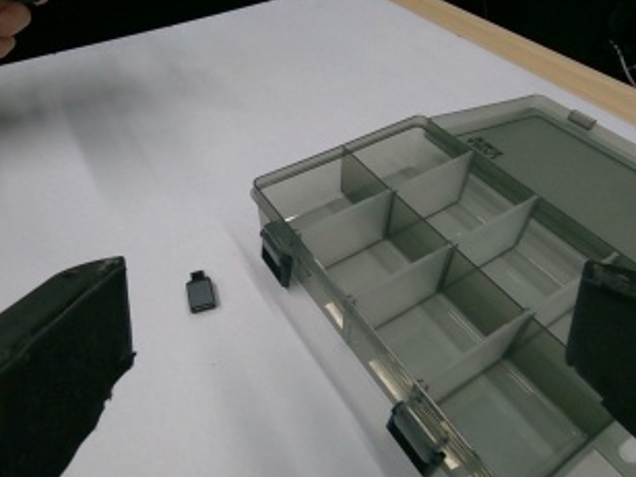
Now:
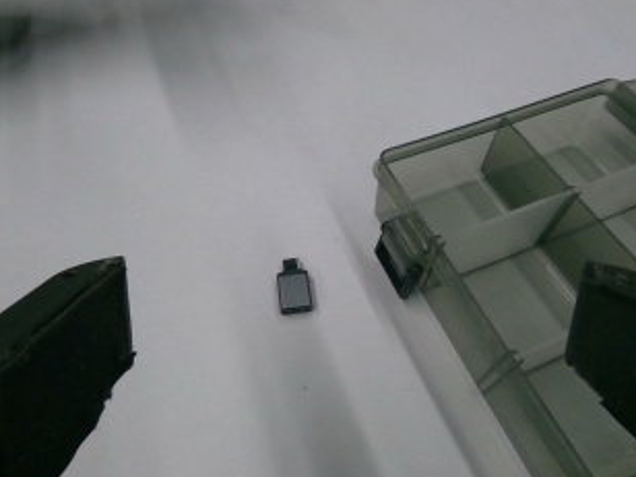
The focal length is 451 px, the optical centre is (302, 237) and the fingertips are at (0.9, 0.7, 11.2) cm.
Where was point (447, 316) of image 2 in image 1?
[317, 294]
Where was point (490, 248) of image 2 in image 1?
[347, 241]
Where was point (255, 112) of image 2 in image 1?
[163, 170]
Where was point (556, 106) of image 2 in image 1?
[383, 137]
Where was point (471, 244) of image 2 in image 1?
[329, 237]
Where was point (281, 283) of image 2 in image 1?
[190, 289]
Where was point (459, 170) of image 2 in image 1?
[325, 192]
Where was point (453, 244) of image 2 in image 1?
[312, 237]
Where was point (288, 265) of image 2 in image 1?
[195, 276]
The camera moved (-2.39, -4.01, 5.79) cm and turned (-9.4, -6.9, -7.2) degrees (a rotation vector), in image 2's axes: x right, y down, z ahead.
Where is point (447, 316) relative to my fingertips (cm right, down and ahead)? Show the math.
In image 1: (317, 294)
Lens distortion: small
Without the rotation = (317, 294) rotated by (9.4, 6.9, 7.2) degrees = (369, 225)
Disparity in y = 225 - 316 = -91 px
Pixels from centre = 225 - 237 = -12 px
Depth = (focal length * move down - pixels from centre * move ahead) / disparity = (451 * (-4.01) - (-12) * 5.79) / (-91) = (-1808.51 - (-69.48)) / (-91) = -1739.03 / (-91) = 19.1 cm
Right of the camera = (x - centre x) * depth / focal length = (447 - 302) * 19.1 / 451 = 6.1 cm
Down from the camera = (y - centre y) * depth / focal length = (316 - 237) * 19.1 / 451 = 3.3 cm
Offset = (right, down, depth) - fingertips = (6.1, 3.3, 19.1) - (0.9, 0.7, 11.2) = (5.2, 2.6, 7.9) cm
If I closed now, would that point be between the fingertips? no
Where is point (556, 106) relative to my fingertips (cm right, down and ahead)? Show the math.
In image 1: (383, 137)
Lens distortion: small
Without the rotation = (383, 137) rotated by (9.4, 6.9, 7.2) degrees = (464, 67)
Disparity in x = 464 - 556 = -92 px
Pixels from centre = 464 - 302 = 162 px
Depth = (focal length * move right - pixels from centre * move ahead) / disparity = (451 * (-2.39) - 162 * 5.79) / (-92) = (-1077.89 - 937.98) / (-92) = -2015.87 / (-92) = 21.9 cm
Right of the camera ~ 12.4 cm
Down from the camera ~ -6.5 cm
Offset = (right, down, depth) - fingertips = (12.4, -6.5, 21.9) - (0.9, 0.7, 11.2) = (11.5, -7.2, 10.7) cm
If I closed now, would that point be between the fingertips? no
